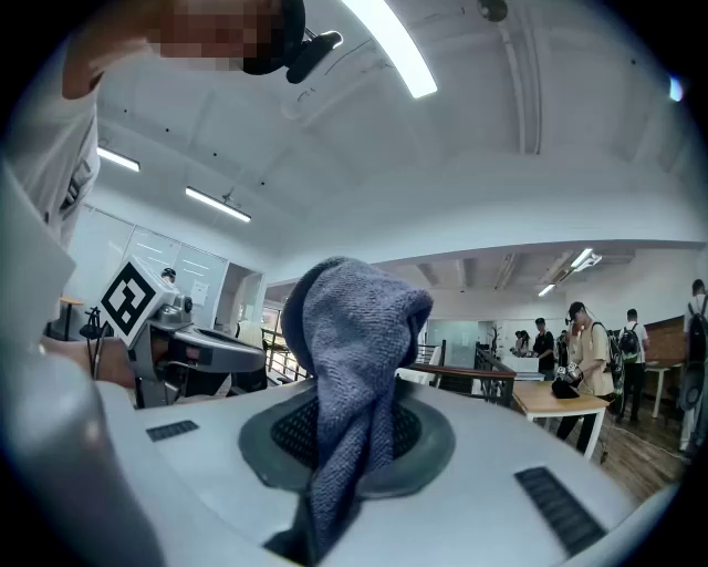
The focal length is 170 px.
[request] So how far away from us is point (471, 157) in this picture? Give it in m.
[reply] Close to 1.578 m.
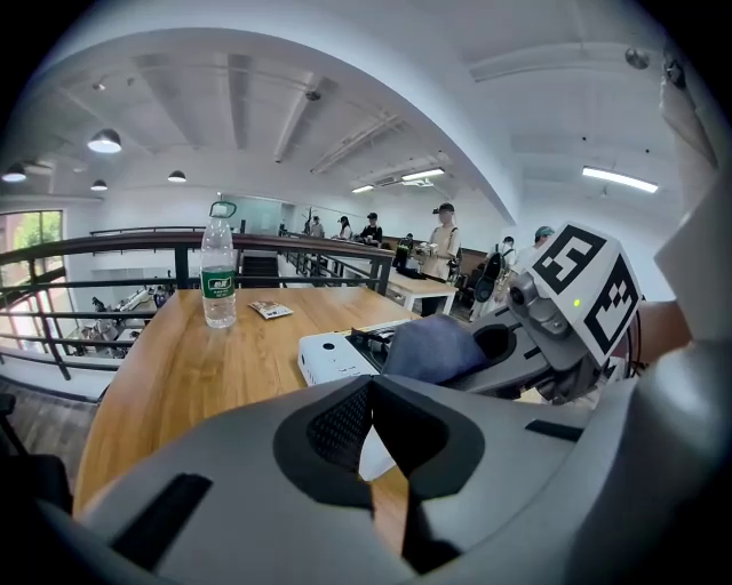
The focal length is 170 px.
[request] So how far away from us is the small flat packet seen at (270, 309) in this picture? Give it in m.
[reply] Close to 0.524 m.
